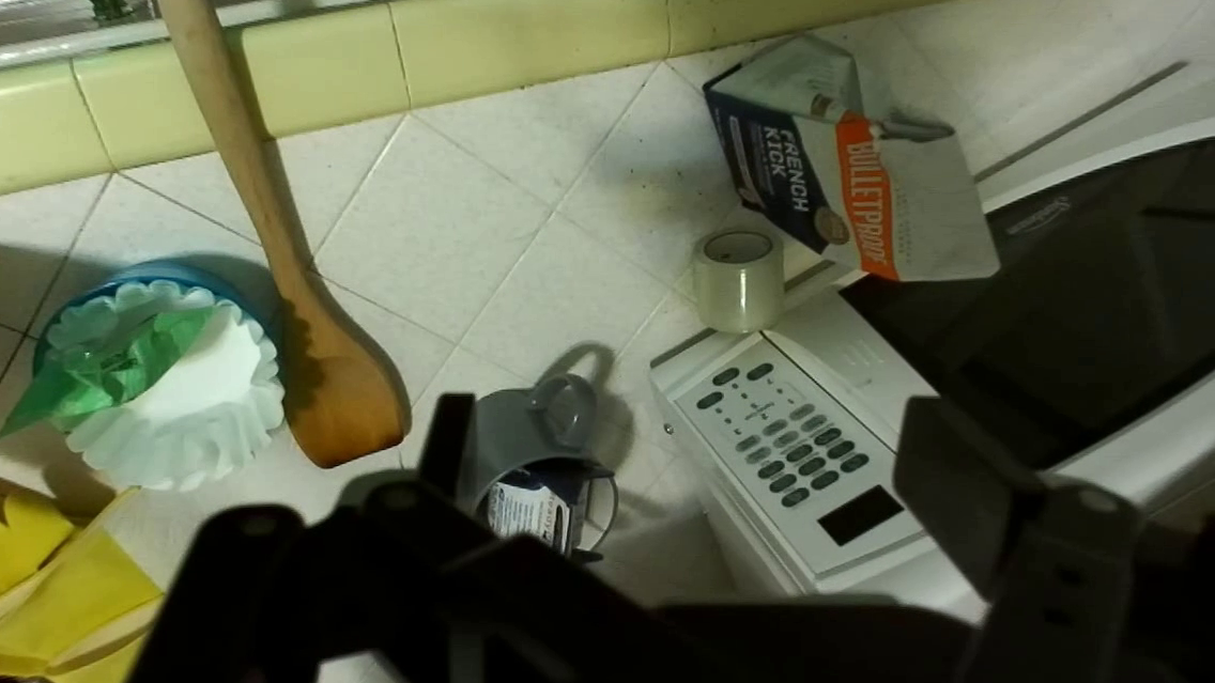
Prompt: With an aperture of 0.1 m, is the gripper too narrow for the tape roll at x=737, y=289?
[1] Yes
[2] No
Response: [2]

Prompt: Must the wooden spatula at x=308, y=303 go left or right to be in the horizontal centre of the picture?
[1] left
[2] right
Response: [2]

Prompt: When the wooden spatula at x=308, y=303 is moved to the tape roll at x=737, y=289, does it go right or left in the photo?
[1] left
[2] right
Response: [2]

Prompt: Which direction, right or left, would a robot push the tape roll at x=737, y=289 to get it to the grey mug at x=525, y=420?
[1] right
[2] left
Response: [2]

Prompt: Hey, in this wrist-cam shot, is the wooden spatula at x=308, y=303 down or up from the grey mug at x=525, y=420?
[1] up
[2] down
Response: [1]

